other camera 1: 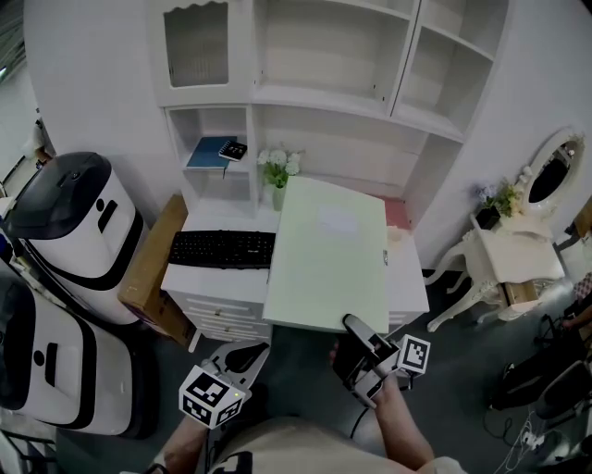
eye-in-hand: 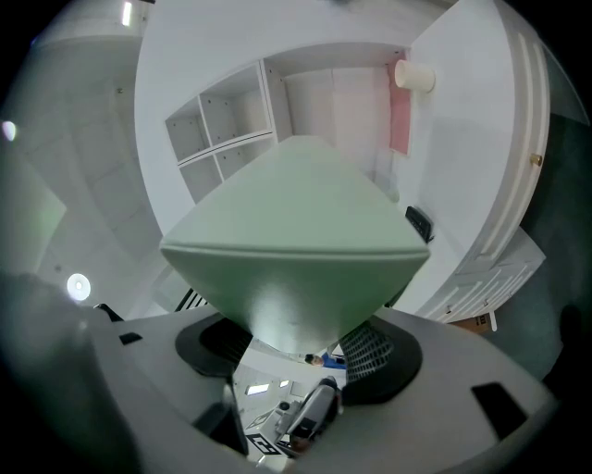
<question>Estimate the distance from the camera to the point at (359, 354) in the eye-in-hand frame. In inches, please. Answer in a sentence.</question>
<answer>The point at (359, 354) in the eye-in-hand frame has a depth from the camera of 2.4 inches.</answer>
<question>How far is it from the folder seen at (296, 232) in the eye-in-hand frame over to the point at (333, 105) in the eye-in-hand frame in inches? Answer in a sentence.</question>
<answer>The folder seen at (296, 232) in the eye-in-hand frame and the point at (333, 105) in the eye-in-hand frame sit about 31.0 inches from each other.</answer>
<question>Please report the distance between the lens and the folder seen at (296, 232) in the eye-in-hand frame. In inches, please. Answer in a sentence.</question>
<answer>The folder seen at (296, 232) in the eye-in-hand frame is at a depth of 1.2 inches.</answer>
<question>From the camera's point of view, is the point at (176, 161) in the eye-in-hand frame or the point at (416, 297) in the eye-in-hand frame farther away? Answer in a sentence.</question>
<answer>Between the point at (416, 297) in the eye-in-hand frame and the point at (176, 161) in the eye-in-hand frame, the one lying at greater depth is the point at (176, 161) in the eye-in-hand frame.</answer>
